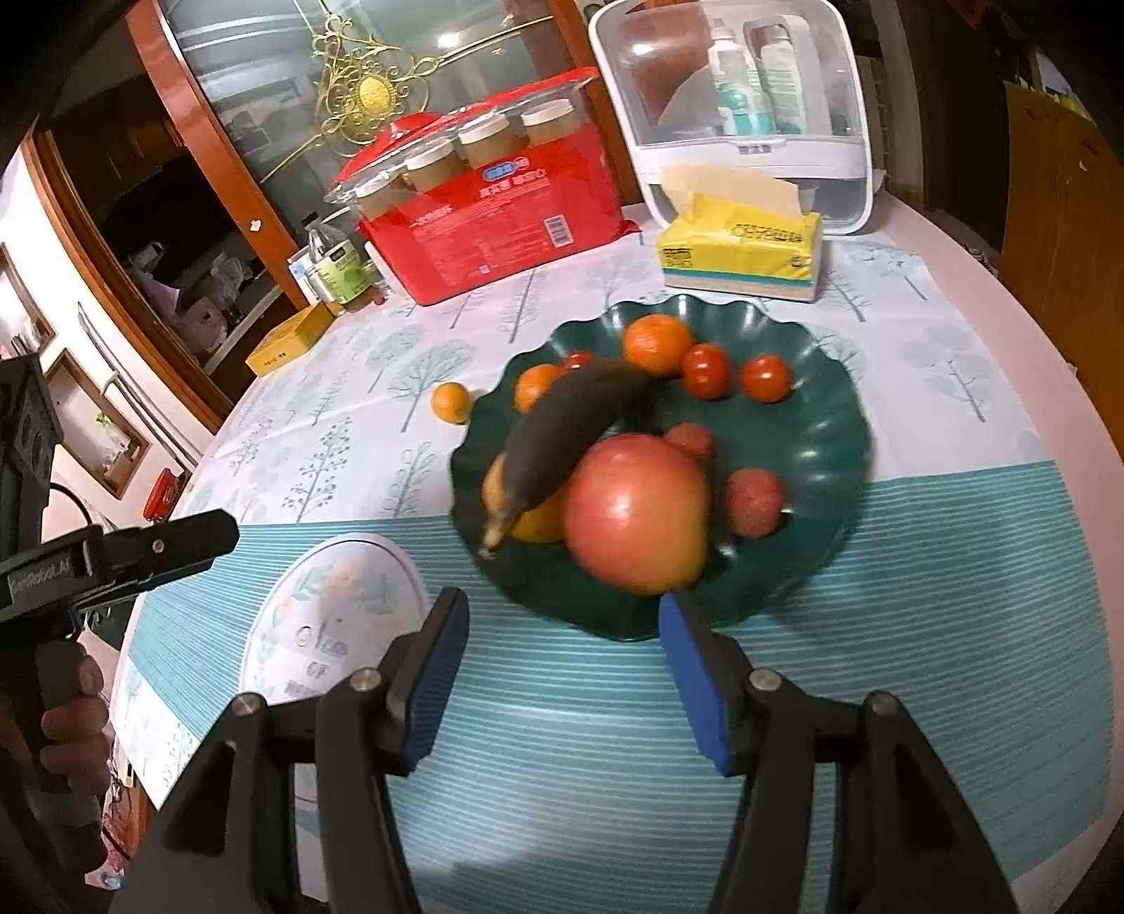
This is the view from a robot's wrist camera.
Operator: How much jaw opening does the blackened banana require (cm)? A rough figure will do. Just the number.
Robot: 3
Operator: Estimate the physical length of the blackened banana from the picture. In cm, please. A rough figure will do. Just the number.
Robot: 10
Operator: What's the grasp width for the big red apple (cm)? A rough figure will do. Just the number.
Robot: 6
Operator: Roughly how far is the blackened banana seen at (570,429) from the dark green scalloped plate seen at (815,436) in the actual scene (cm)? A rough figure will do. Just the number.
Robot: 13
